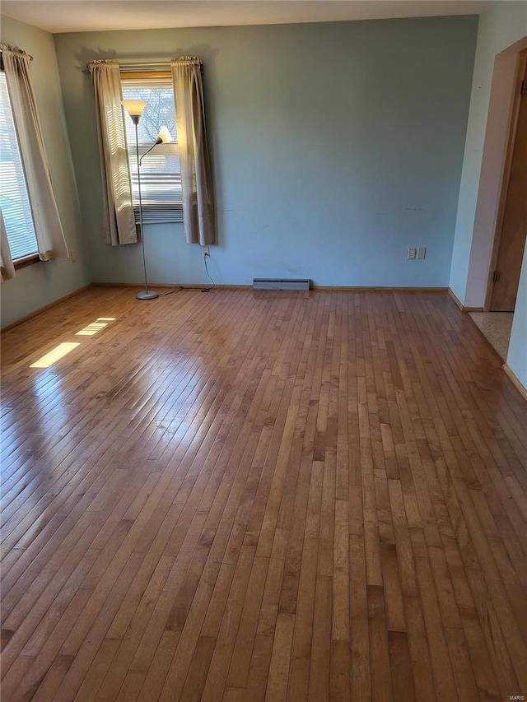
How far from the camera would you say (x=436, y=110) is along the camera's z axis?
4.79m

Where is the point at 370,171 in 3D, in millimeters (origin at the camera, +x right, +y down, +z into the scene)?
(1118, -1868, 5055)

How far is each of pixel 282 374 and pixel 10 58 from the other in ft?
11.8

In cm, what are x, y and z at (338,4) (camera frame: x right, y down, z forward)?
(63, -292, 409)

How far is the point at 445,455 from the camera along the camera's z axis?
248cm

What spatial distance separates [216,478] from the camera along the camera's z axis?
7.72 feet

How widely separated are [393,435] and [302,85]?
12.6 ft

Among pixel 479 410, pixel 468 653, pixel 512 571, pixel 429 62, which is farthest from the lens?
pixel 429 62

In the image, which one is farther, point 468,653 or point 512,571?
point 512,571

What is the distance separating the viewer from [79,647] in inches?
61.5

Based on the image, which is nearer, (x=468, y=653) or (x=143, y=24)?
(x=468, y=653)

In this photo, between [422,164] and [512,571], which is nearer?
[512,571]

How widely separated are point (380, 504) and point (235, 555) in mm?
689

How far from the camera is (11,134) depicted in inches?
171

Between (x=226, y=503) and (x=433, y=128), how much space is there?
435 cm

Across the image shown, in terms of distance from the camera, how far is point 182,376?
11.4 feet

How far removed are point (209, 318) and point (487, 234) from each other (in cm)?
269

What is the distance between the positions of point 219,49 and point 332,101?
1235 millimetres

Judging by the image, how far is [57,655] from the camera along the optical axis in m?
1.54

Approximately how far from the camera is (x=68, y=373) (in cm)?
357

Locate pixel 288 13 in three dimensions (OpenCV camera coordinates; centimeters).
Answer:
(22, -301, 434)

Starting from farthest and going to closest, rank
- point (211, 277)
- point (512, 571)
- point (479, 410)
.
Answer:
point (211, 277) → point (479, 410) → point (512, 571)

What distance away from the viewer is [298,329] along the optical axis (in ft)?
14.3
